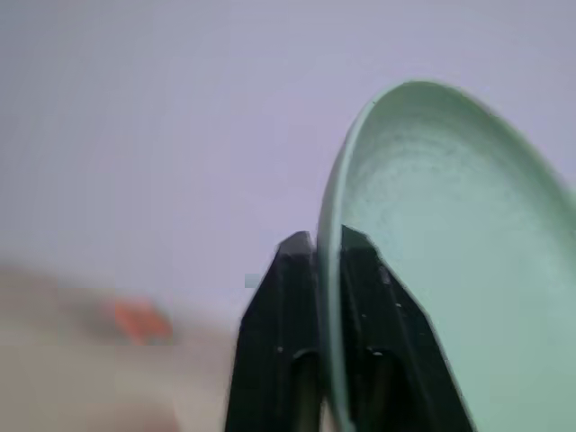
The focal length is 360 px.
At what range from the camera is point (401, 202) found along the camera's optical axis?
0.458ft

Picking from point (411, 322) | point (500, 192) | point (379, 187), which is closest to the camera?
point (411, 322)

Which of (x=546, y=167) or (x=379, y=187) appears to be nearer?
(x=379, y=187)

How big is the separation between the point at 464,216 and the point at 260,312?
0.440 feet

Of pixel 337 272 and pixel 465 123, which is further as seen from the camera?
pixel 465 123

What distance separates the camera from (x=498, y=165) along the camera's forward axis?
0.182 m

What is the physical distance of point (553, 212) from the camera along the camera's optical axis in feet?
0.629

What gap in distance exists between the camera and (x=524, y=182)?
0.190 m

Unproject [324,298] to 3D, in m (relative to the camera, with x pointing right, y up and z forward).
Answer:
(0.008, -0.017, 0.073)

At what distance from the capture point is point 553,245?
188mm

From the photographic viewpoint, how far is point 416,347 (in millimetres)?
61

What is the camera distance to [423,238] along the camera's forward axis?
0.144m

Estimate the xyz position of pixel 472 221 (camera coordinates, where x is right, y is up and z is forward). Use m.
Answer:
(0.089, -0.003, 0.167)

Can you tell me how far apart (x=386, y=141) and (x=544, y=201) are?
0.121 meters

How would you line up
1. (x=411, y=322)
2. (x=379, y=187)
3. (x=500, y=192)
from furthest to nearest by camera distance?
(x=500, y=192) → (x=379, y=187) → (x=411, y=322)

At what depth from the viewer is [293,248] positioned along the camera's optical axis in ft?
0.255

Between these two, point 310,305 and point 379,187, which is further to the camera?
point 379,187

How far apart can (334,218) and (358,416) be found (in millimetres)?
40

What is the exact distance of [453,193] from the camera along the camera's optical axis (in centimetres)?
16.2

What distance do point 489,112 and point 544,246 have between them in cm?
7.8

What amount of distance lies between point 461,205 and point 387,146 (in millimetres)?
56

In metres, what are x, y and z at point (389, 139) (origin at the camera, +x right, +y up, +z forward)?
(0.040, 0.029, 0.135)
